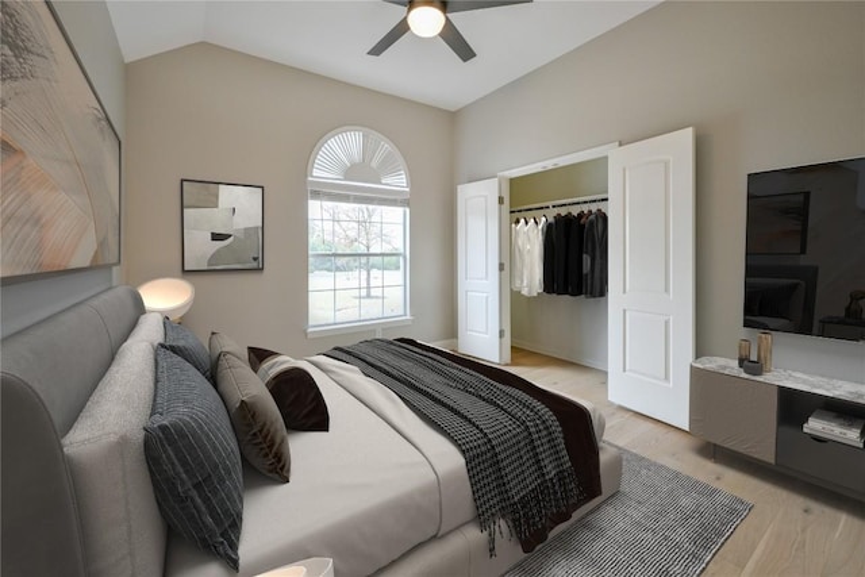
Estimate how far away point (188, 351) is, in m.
1.59
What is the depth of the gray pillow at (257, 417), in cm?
116.0
